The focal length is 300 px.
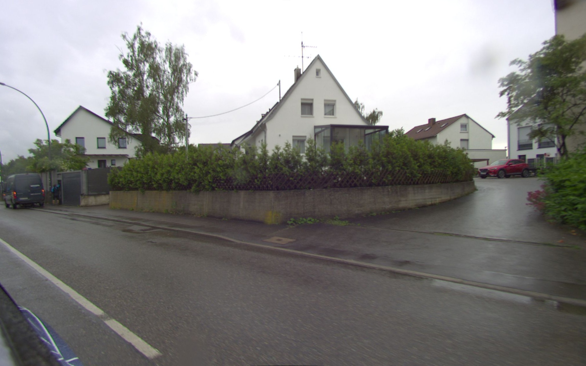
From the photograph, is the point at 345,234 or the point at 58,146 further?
the point at 58,146

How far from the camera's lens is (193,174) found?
12.6m

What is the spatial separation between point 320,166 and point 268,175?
181cm

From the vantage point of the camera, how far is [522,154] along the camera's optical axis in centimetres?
3126

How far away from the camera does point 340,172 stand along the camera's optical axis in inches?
411

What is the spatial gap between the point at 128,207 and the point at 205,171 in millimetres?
7109

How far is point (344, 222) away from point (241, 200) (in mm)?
3571

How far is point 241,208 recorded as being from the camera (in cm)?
1062

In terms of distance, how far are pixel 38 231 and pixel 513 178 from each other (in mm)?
32916

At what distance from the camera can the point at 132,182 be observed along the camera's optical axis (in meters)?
16.0

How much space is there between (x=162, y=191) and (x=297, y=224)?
792cm

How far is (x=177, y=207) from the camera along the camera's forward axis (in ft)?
43.9

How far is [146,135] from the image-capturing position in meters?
28.6

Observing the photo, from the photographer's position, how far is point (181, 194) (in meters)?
13.3

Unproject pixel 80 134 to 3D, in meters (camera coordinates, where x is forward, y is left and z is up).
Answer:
(37.11, 25.32, 5.59)

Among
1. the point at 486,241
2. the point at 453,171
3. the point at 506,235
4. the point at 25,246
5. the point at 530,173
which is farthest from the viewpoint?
the point at 530,173

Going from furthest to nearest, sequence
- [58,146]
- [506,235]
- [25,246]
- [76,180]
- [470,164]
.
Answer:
[58,146]
[76,180]
[470,164]
[25,246]
[506,235]

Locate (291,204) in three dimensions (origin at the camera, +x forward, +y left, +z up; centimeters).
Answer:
(980, -9, -69)

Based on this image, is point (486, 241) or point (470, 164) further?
point (470, 164)

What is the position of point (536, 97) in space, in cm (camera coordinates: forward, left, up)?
(1022, -832, 276)

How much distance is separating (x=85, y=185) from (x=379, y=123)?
1532 inches

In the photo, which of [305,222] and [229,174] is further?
[229,174]

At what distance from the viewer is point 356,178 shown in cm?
1055
